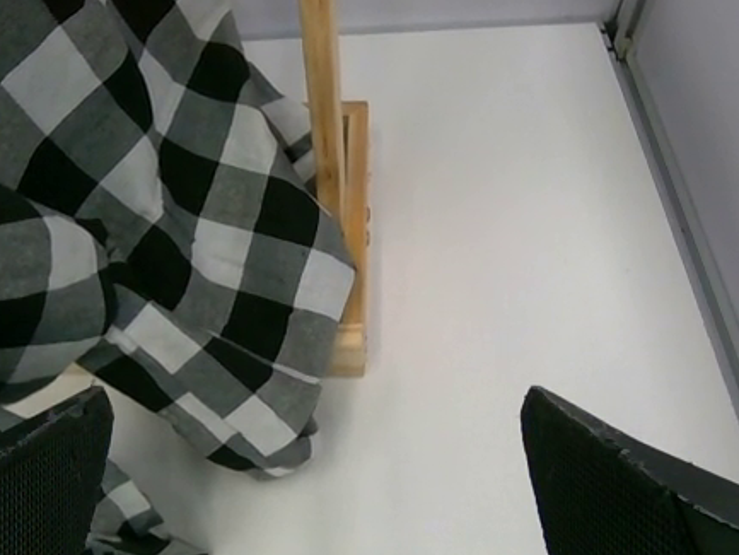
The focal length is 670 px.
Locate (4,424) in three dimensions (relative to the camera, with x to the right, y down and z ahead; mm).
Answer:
(-147, 59, 258)

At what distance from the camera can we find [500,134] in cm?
63.3

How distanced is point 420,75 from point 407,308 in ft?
0.897

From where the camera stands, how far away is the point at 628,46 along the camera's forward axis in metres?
0.737

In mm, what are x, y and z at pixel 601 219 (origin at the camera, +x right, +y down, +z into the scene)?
(194, -48, 575)

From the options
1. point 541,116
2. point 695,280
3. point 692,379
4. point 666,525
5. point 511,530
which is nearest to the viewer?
point 666,525

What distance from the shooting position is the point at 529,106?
0.653 meters

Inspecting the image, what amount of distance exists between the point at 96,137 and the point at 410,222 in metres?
0.287

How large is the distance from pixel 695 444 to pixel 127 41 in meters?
0.448

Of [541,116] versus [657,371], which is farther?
[541,116]

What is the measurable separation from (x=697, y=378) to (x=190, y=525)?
371mm

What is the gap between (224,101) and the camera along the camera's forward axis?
446 millimetres

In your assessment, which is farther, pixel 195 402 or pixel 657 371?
pixel 657 371

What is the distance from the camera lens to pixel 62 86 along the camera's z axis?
32.5 cm

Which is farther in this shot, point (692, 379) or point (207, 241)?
point (692, 379)

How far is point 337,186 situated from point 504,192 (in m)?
0.193

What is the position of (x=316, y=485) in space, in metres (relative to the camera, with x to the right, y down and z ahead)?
(-0.036, 0.141, 0.445)

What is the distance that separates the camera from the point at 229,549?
42.1 centimetres

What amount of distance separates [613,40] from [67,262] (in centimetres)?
65.8

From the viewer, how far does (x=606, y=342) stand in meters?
0.508

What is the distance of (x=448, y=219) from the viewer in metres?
0.575

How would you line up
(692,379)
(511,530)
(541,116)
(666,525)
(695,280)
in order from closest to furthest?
(666,525) < (511,530) < (692,379) < (695,280) < (541,116)

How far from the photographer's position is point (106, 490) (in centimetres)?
34.0
